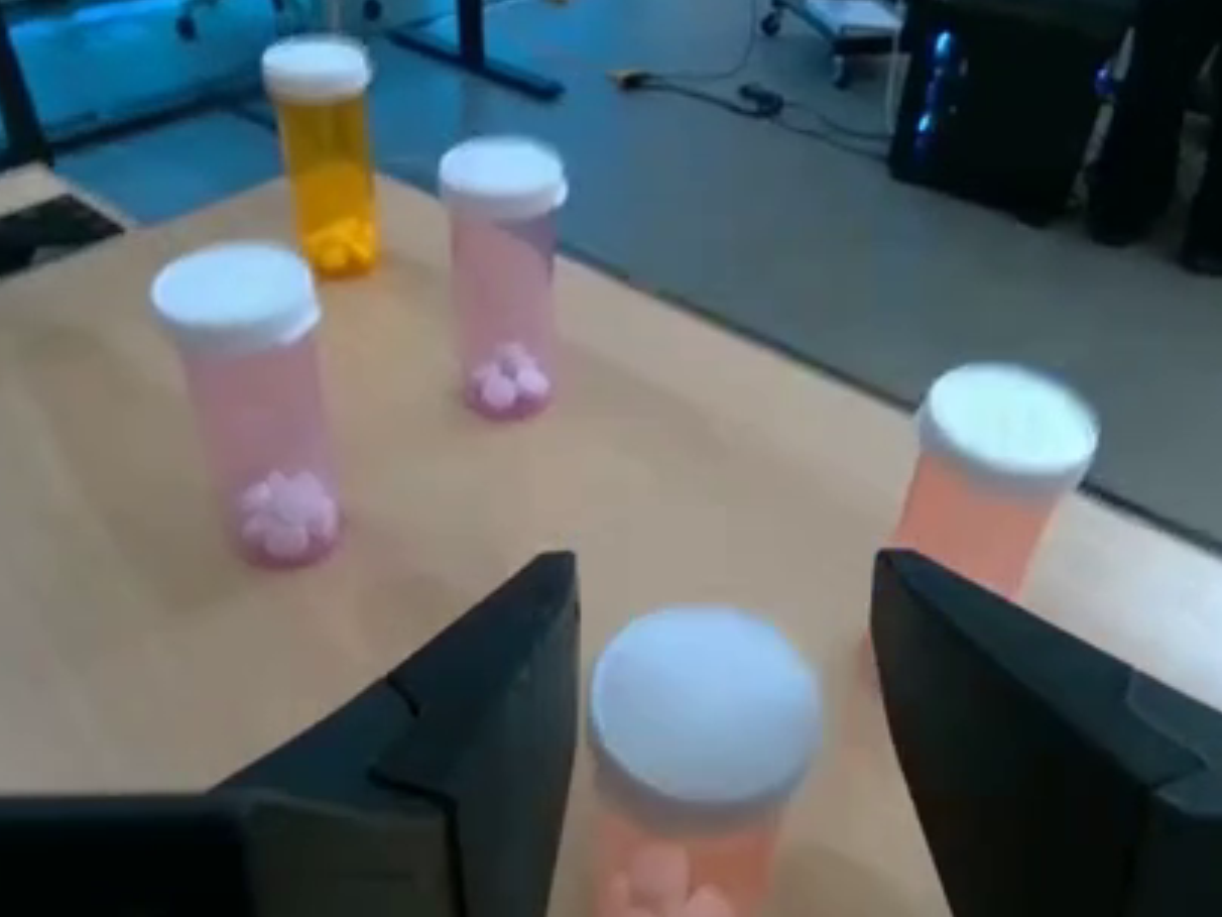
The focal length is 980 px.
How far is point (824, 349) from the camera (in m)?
2.042
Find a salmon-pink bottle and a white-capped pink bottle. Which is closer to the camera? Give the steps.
Salmon-pink bottle: at (993, 497), depth ≈ 14.5 cm
White-capped pink bottle: at (703, 788), depth ≈ 10.0 cm
Compare the depths: 10.0 < 14.5
Closer: white-capped pink bottle
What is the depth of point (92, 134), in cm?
251.8
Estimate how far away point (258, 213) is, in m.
0.311
